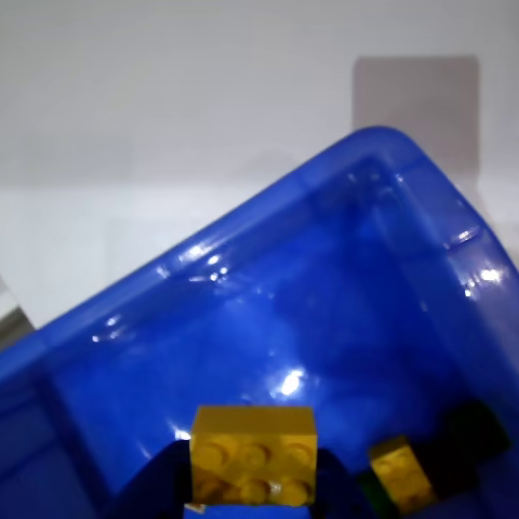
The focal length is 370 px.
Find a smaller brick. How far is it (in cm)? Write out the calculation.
Pixel: (403, 469)
Edges: (382, 486), (420, 465)
Apparent size = √((420 - 382)² + (486 - 465)²) = 43 px
Physical size ≈ 1.8 cm
Distance from the camera = focal length · physical size / apparent size = 370 · 1.8 / 43 = 15.5 cm
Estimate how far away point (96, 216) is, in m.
0.18
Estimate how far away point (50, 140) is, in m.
0.19
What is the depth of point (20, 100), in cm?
18.9
